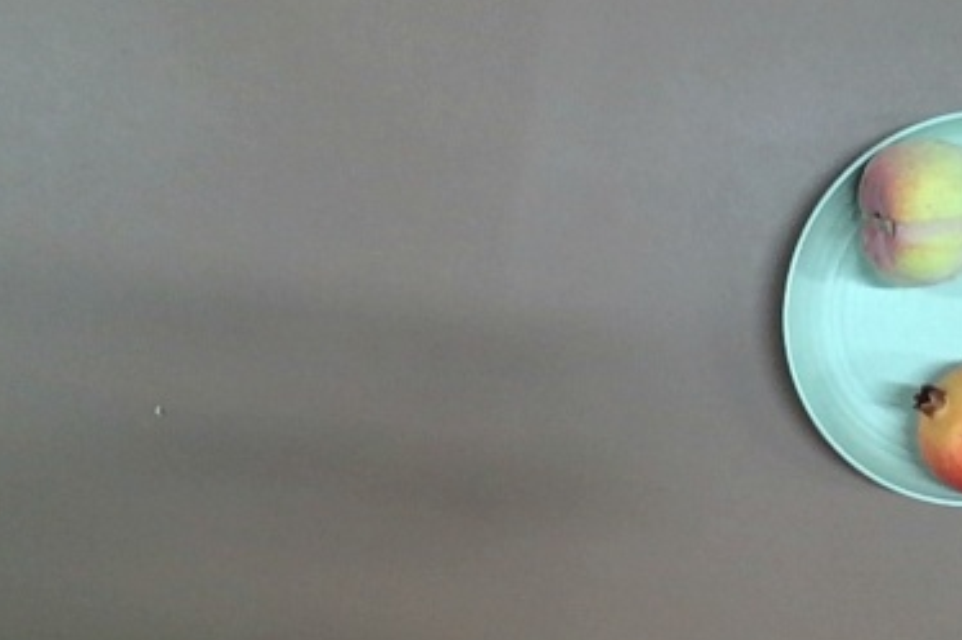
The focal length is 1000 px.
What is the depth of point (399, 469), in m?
0.61
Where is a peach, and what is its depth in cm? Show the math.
Location: (929, 199)
Edge pixels: (928, 140), (928, 284)
Apparent span = 284 − 140 = 144 px
Actual span ≈ 7.4 cm
Depth = focal length × actual span / apparent span = 1000 × 7.4 / 144 = 51.4 cm
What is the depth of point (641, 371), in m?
0.60
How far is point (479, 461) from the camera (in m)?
0.61
